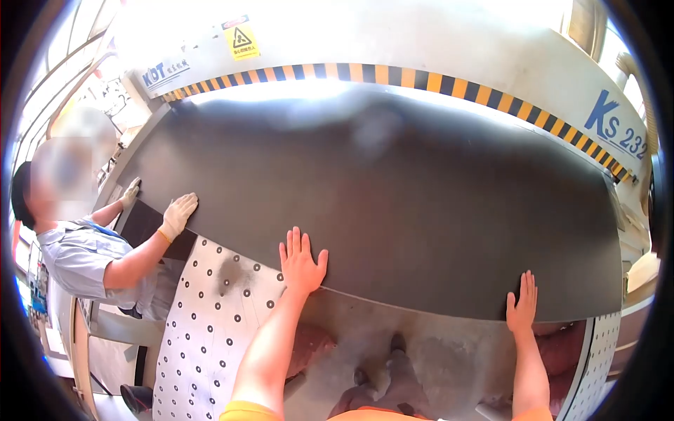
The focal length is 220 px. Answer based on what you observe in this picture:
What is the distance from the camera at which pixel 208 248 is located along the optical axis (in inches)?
23.09

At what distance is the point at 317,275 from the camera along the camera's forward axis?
47.1 centimetres

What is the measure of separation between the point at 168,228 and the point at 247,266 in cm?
36.5

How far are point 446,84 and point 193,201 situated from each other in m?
1.027

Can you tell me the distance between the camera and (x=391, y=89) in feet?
2.383

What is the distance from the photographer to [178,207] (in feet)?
1.990

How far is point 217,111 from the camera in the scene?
3.246 ft

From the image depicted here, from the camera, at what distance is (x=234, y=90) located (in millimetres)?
963

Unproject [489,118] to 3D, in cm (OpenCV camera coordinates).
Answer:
(59.4, -33.5, 64.0)

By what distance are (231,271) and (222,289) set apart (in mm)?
65

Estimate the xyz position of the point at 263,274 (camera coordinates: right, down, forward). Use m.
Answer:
(-0.199, 0.186, 0.527)

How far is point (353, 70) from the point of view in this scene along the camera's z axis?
0.720 m

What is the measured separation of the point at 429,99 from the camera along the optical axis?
0.679 m

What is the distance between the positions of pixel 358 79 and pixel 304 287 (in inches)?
29.81

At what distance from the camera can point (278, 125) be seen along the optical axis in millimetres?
793

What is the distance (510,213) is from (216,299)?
105.0cm

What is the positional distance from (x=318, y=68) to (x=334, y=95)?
0.481ft

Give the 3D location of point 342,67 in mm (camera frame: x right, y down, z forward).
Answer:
(16, -539, 724)
